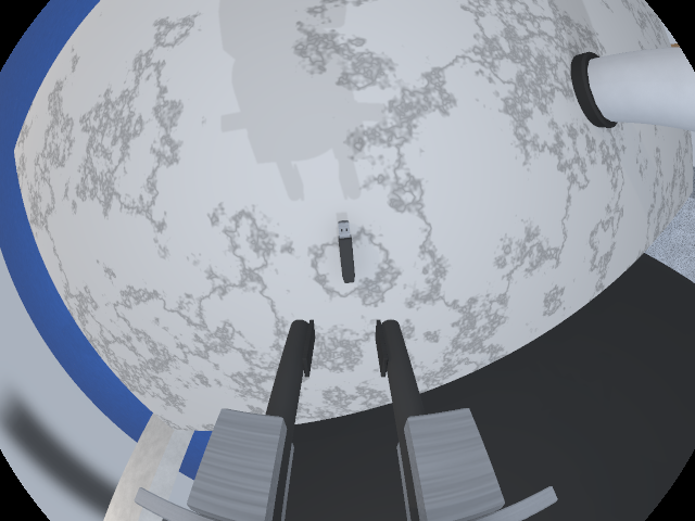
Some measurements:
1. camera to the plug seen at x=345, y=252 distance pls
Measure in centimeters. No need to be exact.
18 cm or so.
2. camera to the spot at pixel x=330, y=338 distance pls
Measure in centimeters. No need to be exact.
23 cm or so.
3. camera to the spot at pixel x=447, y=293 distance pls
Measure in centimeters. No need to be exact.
22 cm or so.
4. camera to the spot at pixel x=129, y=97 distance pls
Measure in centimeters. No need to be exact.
13 cm or so.
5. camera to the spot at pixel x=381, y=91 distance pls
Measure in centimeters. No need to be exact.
15 cm or so.
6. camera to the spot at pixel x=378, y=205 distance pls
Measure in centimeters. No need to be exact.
18 cm or so.
